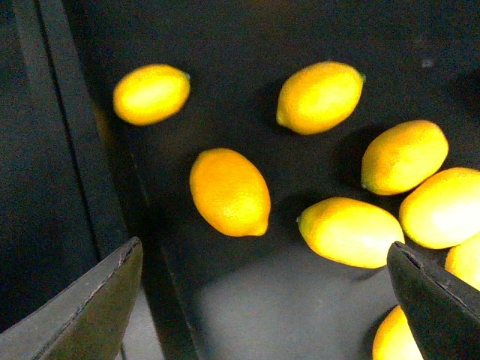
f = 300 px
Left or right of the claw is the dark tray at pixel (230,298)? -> left
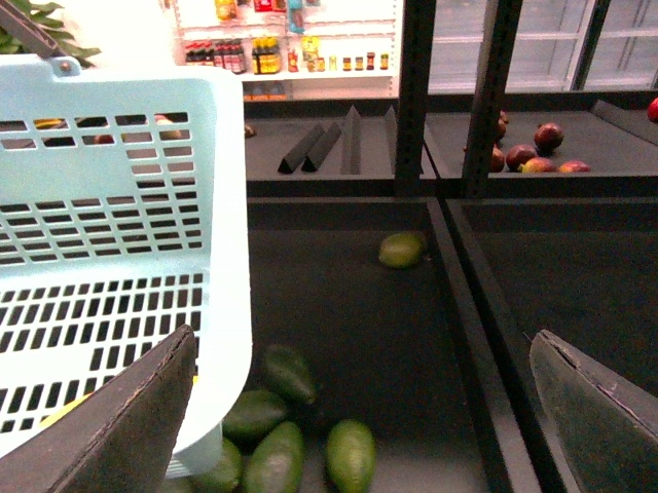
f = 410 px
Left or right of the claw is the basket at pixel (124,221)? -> left
